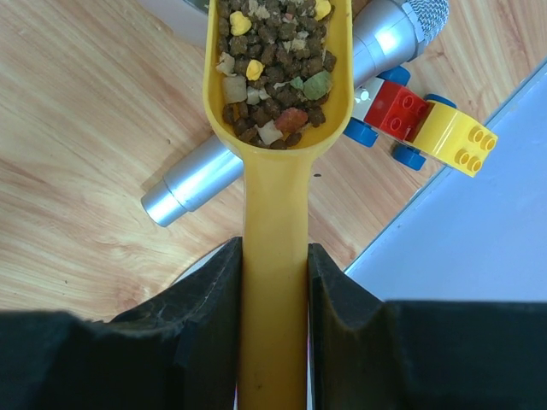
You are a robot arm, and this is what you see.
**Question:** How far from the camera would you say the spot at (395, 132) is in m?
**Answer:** 0.249 meters

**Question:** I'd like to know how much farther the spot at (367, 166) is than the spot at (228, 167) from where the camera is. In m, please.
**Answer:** 0.086 meters

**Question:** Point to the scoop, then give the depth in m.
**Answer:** (275, 196), 0.123 meters

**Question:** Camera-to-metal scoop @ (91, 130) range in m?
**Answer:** Metal scoop not visible

